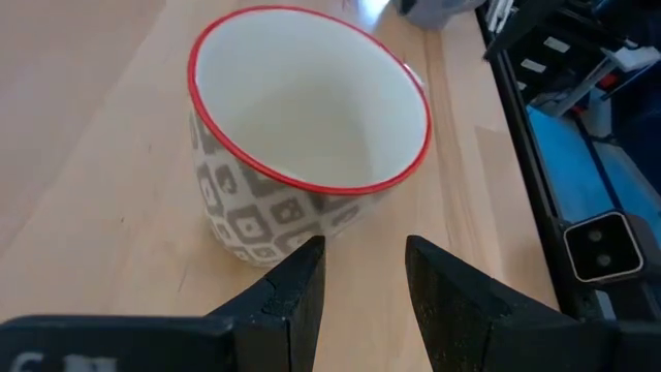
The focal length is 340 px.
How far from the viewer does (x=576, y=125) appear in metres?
2.139

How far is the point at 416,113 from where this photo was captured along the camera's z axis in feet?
0.446

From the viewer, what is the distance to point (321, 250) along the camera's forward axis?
0.094 metres

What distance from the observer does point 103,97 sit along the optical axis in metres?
0.203

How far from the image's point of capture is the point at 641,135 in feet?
6.684

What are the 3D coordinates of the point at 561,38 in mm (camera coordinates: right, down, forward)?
(371, -245, 538)

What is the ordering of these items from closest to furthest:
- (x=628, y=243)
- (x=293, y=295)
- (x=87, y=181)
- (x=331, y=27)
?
(x=293, y=295) < (x=331, y=27) < (x=87, y=181) < (x=628, y=243)

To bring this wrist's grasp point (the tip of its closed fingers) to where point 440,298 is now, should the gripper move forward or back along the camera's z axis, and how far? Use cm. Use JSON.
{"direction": "back", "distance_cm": 3.1}

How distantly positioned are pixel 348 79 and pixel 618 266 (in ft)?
0.738

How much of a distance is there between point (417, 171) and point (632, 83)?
283.8 centimetres

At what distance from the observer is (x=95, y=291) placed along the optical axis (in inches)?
6.02

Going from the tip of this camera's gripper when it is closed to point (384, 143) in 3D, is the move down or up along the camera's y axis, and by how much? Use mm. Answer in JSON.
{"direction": "up", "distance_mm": 39}

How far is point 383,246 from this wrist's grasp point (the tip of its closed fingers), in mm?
113

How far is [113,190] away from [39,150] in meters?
0.043

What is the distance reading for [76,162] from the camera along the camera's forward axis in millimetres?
178

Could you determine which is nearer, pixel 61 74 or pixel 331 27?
pixel 331 27

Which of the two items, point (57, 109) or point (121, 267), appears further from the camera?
point (57, 109)

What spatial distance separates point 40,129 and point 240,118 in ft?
0.398

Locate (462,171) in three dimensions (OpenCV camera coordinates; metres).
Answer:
(0.109, -0.016, 0.283)

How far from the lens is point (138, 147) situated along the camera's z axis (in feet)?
0.639

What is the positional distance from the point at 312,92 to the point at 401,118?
0.044 meters

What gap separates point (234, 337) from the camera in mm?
35

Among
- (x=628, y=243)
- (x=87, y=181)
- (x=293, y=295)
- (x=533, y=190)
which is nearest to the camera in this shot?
(x=293, y=295)

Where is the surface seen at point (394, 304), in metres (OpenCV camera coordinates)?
(0.036, 0.069, 0.201)

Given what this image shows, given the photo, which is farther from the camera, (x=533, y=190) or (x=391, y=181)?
(x=533, y=190)

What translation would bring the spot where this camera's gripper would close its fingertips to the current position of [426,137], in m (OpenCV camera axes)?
(0.025, -0.038, 0.016)

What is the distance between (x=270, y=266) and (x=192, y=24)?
8.11 inches
